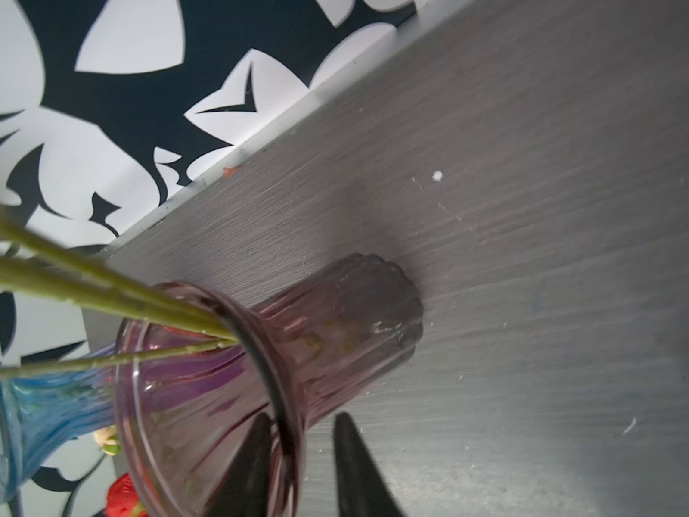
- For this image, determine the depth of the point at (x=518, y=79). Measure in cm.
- around 24.3 centimeters
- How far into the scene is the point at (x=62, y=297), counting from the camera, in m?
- around 0.062 meters
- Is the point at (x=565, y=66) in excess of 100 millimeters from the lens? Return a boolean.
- true
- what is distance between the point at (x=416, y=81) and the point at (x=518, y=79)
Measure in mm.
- around 79 millimeters
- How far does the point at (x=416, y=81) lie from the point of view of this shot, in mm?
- around 273 millimeters
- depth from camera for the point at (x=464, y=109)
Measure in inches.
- around 10.2 inches
